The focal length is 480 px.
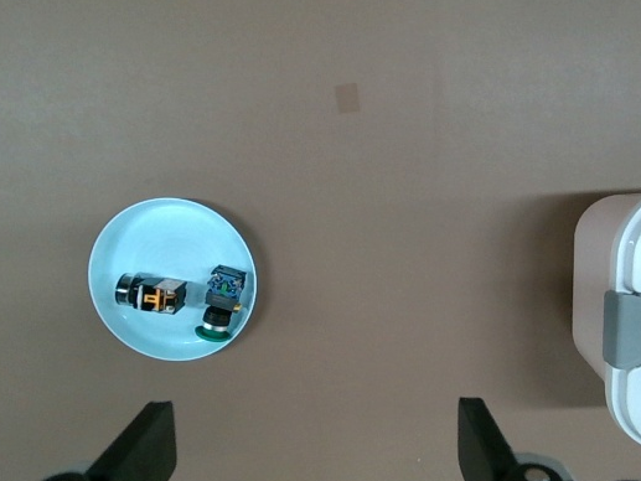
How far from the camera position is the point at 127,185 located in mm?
541

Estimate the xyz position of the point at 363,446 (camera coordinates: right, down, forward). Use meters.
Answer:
(0.053, 0.248, 0.581)

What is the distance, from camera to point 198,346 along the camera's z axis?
0.56m

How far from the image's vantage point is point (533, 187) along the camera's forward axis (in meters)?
0.51

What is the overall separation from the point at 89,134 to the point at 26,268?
17.3cm

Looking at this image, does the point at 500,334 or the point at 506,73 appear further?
the point at 500,334

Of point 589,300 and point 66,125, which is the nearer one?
point 589,300

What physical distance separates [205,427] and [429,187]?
38.7 cm

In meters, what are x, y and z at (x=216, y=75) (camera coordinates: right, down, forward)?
(-0.110, -0.176, 0.513)

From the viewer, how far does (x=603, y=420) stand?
0.56 m

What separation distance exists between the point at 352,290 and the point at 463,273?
126mm

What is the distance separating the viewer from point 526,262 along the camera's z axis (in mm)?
527

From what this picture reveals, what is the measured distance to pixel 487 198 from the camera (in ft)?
1.70

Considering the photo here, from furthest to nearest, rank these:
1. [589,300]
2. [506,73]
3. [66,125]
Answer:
[66,125]
[506,73]
[589,300]

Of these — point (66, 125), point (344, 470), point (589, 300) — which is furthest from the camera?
point (344, 470)

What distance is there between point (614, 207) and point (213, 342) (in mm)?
436

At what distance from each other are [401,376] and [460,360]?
0.235 ft

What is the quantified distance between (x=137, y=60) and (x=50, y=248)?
234 millimetres

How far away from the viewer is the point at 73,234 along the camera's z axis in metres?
0.56

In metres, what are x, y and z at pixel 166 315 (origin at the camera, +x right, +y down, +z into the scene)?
(-0.175, 0.085, 0.563)

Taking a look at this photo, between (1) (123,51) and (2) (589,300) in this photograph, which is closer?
(2) (589,300)

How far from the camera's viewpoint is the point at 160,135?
529mm

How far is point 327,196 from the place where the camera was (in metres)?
0.53
